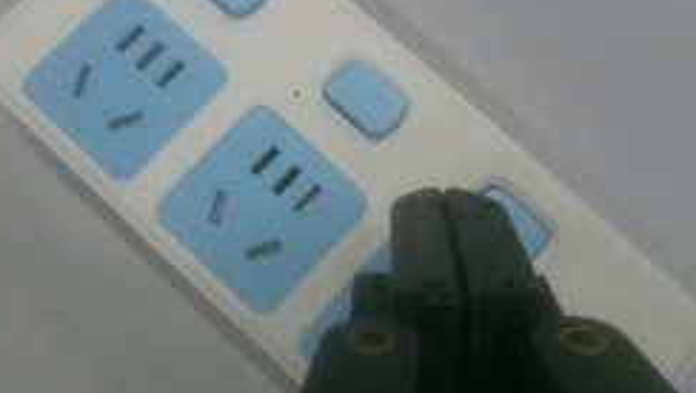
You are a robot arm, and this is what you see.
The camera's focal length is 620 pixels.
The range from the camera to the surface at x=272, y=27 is 0.142 m.
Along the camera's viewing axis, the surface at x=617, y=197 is 0.163 m out.
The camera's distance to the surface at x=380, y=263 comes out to 0.132 m.
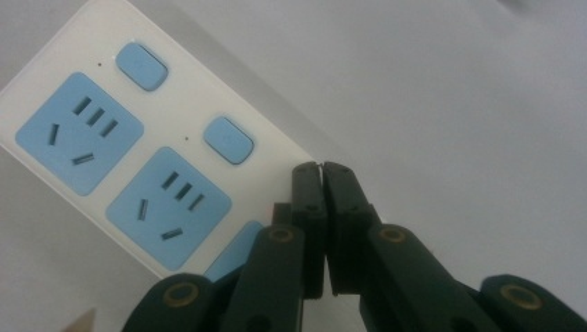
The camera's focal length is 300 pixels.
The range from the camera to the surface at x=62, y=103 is 0.108 m.
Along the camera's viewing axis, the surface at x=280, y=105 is 0.142 m out.
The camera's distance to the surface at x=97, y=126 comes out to 0.109 m.
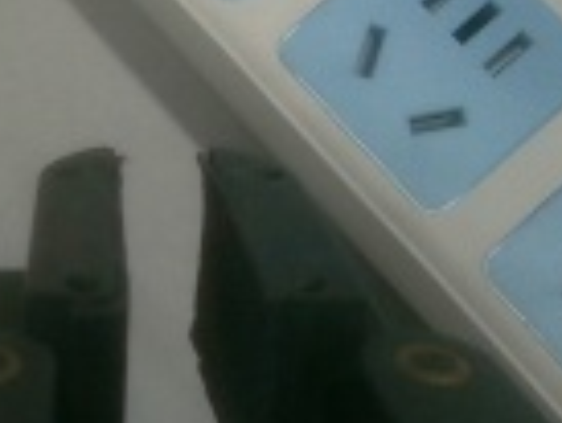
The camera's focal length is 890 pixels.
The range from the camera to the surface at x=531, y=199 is 0.136 m.
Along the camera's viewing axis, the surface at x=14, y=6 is 0.158 m out.
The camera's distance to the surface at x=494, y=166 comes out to 0.136 m.
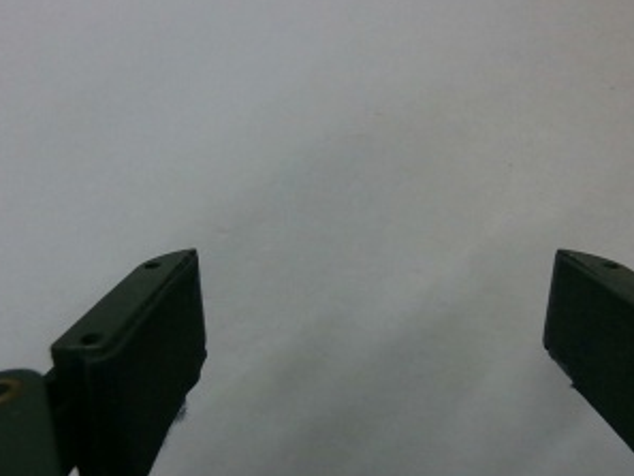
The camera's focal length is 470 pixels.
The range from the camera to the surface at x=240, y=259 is 0.158 m.
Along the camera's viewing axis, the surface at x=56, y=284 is 0.164 m out.
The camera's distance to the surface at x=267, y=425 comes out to 0.136 m.
